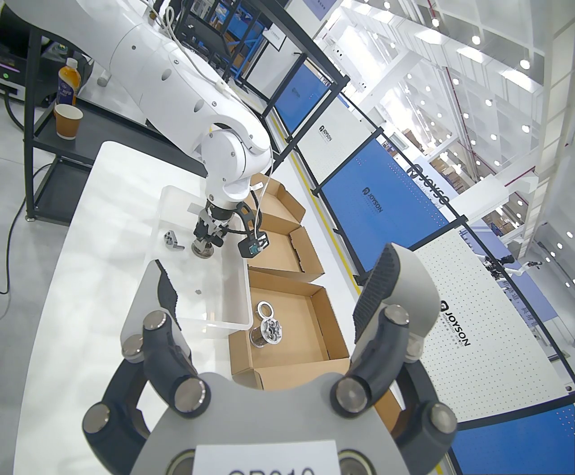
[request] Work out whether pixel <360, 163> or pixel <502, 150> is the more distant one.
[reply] pixel <502, 150>
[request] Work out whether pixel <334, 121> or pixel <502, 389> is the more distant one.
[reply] pixel <334, 121>
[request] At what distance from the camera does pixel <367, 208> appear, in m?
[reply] 3.06
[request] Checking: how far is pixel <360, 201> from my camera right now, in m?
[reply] 3.17
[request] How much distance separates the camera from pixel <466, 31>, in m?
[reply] 3.24
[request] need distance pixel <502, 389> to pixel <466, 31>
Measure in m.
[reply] 5.22
